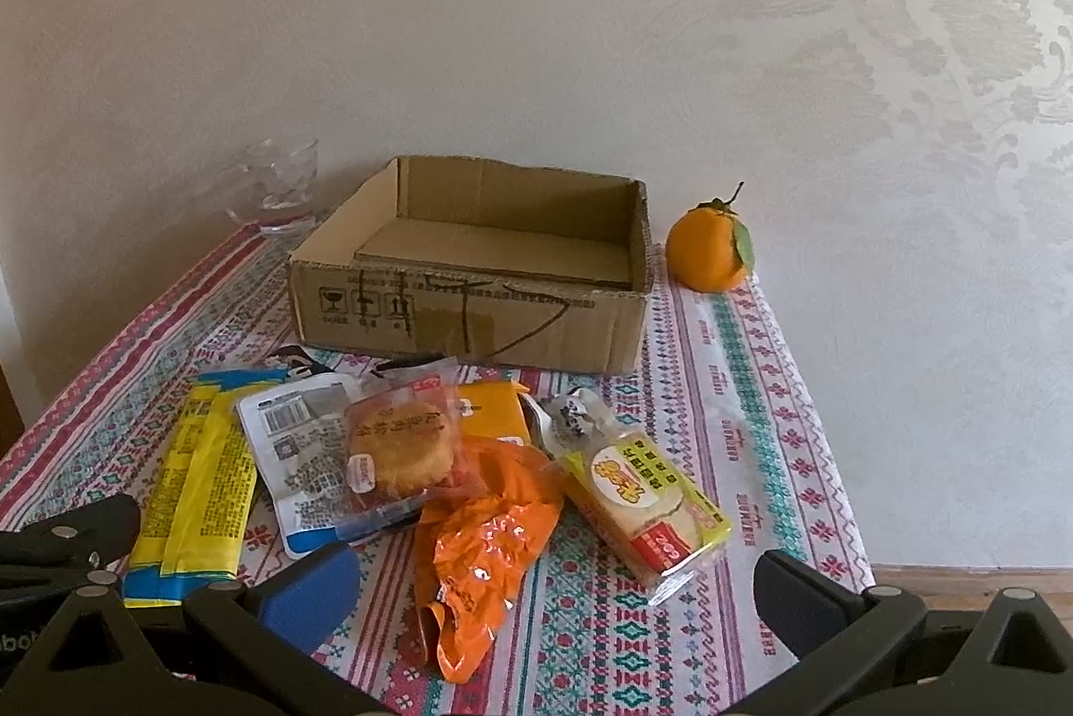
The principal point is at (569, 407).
1. Give three numbers, x, y, z, in cm: the position of the leaf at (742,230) relative to the camera, with axes x right, y down, z forward.
[17.5, -16.6, 54.4]
2. Estimate where the orange wrapper is relative to the camera in 3D, returning x, y, z in cm with axes x right, y down, z forward.
[-3.7, 6.4, 27.7]
